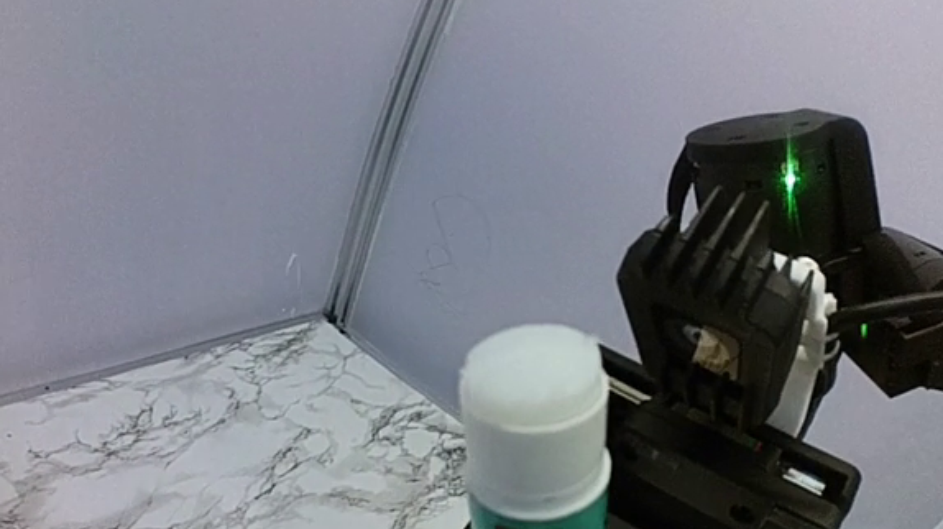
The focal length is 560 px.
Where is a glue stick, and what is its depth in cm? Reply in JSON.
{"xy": [534, 386], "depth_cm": 6.1}
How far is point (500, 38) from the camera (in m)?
0.670
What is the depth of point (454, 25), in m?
0.697
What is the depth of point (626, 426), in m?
0.157
